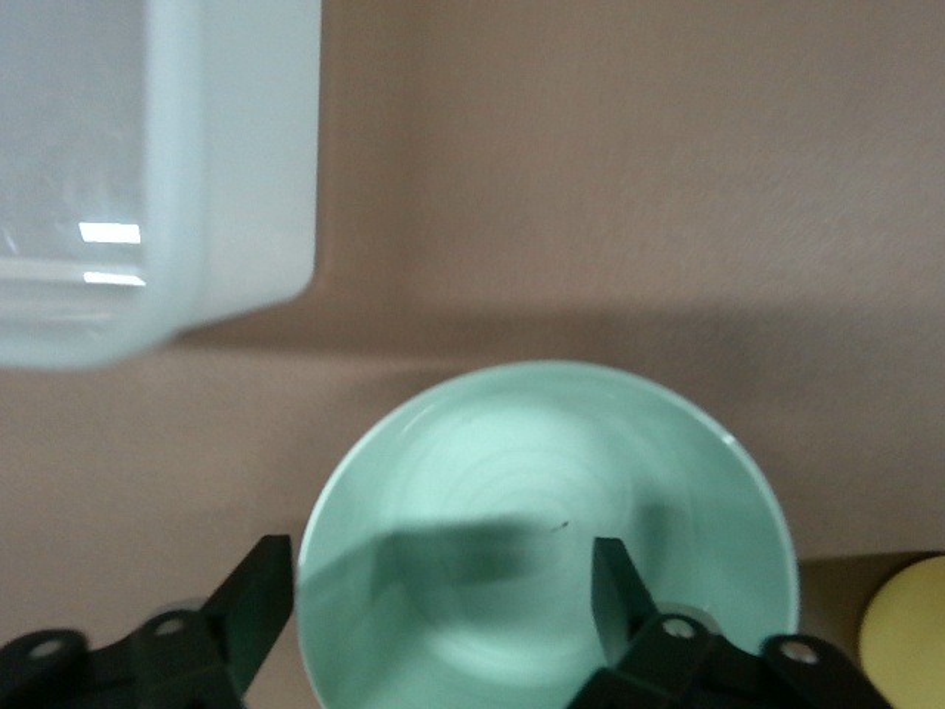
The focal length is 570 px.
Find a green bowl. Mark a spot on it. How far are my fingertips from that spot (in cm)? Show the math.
Where the fingertips would meet: at (441, 577), depth ≈ 16.4 cm
Green bowl: at (445, 557), depth ≈ 17.8 cm
Ahead = object depth - fingertip depth = 17.8 - 16.4 = 1.4 cm
Right of the fingertips ≈ 0.0 cm
Down from the fingertips ≈ -0.1 cm
Straight-line distance = √(ahead² + right² + down²) = √(1.4² + 0.0² + (-0.1)²) = 1.4 cm
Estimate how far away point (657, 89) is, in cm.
16.9
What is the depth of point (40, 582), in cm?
17.9
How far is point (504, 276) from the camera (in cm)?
17.3
